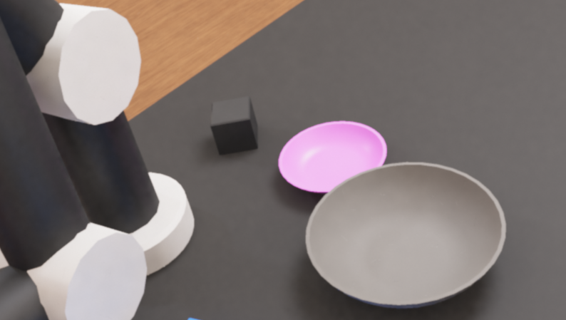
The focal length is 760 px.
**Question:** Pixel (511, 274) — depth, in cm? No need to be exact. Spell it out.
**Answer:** fifty-nine centimetres

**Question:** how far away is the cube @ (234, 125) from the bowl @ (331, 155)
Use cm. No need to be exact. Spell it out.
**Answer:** ten centimetres

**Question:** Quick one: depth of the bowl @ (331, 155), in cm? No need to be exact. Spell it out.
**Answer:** seventy-four centimetres

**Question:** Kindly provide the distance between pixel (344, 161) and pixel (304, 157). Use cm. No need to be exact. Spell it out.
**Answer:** four centimetres

